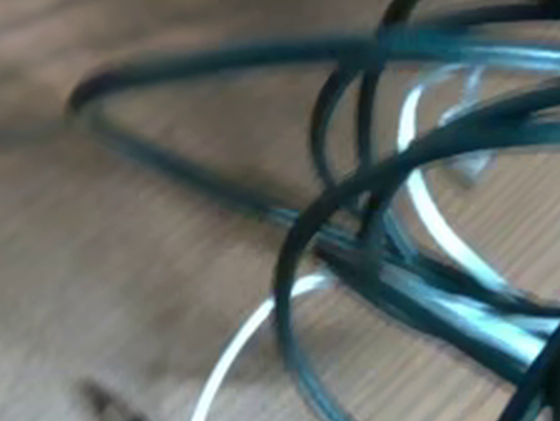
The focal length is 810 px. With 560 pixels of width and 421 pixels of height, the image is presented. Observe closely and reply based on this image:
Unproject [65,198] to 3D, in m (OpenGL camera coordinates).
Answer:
(-0.064, 0.003, -0.258)

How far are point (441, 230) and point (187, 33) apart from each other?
117mm

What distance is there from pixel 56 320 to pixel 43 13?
0.097 metres

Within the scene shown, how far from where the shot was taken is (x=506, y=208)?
0.322 metres

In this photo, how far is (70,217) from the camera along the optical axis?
0.257 metres

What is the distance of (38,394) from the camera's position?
0.240m

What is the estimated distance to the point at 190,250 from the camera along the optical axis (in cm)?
26.8

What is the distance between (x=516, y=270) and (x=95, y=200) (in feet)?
0.537

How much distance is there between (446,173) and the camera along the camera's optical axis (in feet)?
1.033

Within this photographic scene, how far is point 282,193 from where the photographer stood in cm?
28.6

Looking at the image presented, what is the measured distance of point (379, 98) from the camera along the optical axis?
0.309 metres

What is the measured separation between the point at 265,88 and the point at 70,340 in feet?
0.359

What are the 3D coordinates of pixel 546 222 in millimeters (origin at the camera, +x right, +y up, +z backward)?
(112, -5, -329)

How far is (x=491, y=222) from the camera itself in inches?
12.51

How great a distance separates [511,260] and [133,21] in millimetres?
167

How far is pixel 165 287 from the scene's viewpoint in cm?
26.2

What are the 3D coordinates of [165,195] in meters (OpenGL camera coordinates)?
(-0.036, 0.004, -0.270)
